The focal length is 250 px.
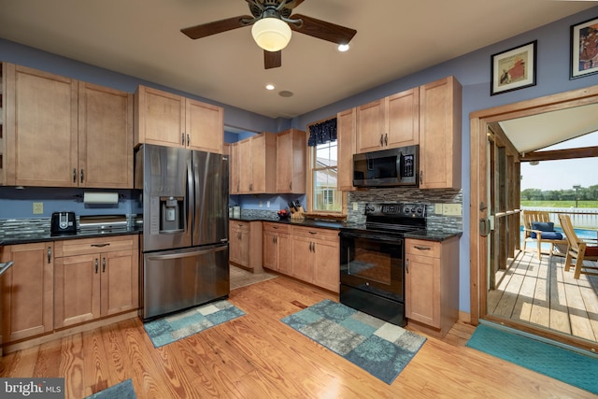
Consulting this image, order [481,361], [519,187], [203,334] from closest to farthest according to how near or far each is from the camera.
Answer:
1. [481,361]
2. [203,334]
3. [519,187]

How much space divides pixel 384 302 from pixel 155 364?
81.6 inches

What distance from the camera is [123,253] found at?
249cm

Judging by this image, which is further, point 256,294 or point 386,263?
point 256,294

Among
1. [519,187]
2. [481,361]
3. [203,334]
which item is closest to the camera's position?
[481,361]

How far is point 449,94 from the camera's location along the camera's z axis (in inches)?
94.5

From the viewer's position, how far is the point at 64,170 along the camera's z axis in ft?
7.98

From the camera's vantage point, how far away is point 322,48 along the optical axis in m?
2.48

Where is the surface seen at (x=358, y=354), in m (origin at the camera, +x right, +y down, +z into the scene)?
(0.48, 1.24, 1.97)

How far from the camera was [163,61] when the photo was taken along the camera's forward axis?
2707 millimetres

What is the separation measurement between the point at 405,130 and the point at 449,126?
0.43m

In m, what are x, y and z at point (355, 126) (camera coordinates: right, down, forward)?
(0.72, -0.93, 3.15)

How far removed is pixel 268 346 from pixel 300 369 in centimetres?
39

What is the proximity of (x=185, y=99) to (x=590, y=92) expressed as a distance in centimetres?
378

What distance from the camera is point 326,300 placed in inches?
119

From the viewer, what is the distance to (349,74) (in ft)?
9.87

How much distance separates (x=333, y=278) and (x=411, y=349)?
1170 mm

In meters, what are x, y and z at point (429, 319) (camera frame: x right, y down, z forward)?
(1.19, 1.09, 2.24)

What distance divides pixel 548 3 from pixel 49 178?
4.53 meters

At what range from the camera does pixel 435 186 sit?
2496 millimetres

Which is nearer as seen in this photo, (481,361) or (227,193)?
(481,361)

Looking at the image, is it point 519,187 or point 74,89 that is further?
point 519,187

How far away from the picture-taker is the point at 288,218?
14.1 feet
